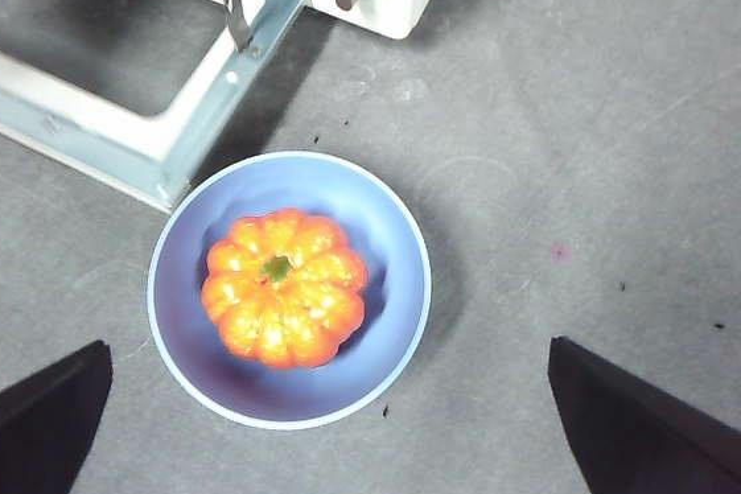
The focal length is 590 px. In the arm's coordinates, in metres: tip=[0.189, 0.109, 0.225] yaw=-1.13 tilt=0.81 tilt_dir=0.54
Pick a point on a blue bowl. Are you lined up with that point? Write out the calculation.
Blue bowl: pixel (255, 395)
Where the gripper would land, going straight down: (366, 438)
Offset right in the picture ≈ -0.052 m
Offset up in the picture ≈ 0.017 m
Picture right, in the arm's axes = (cos(yaw), sin(yaw)) = (cos(-1.13), sin(-1.13)) = (0.427, -0.904)
Picture up, in the arm's axes = (-sin(yaw), cos(yaw)) = (0.904, 0.427)
Move = offset right × picture right + offset up × picture up = -0.052 × (0.427, -0.904) + 0.017 × (0.904, 0.427) = (-0.007, 0.054) m
Target = tip + move = (0.189, 0.109) + (-0.007, 0.054) = (0.182, 0.163) m
Length of the move = √((-0.007)² + 0.054²) = 0.054 m
Lined up (within 0.02 m)? 0.054 ≥ 0.02, so no
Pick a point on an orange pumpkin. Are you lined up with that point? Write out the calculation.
Orange pumpkin: pixel (284, 283)
Where the gripper would land, going straight down: (366, 438)
Offset right in the picture ≈ -0.035 m
Offset up in the picture ≈ 0.064 m
Picture right, in the arm's axes = (cos(yaw), sin(yaw)) = (cos(-1.13), sin(-1.13)) = (0.427, -0.904)
Picture up, in the arm's axes = (-sin(yaw), cos(yaw)) = (0.904, 0.427)
Move = offset right × picture right + offset up × picture up = -0.035 × (0.427, -0.904) + 0.064 × (0.904, 0.427) = (0.043, 0.059) m
Target = tip + move = (0.189, 0.109) + (0.043, 0.059) = (0.232, 0.168) m
Length of the move = √(0.043² + 0.059²) = 0.073 m
Lined up (within 0.02 m)? 0.073 ≥ 0.02, so no
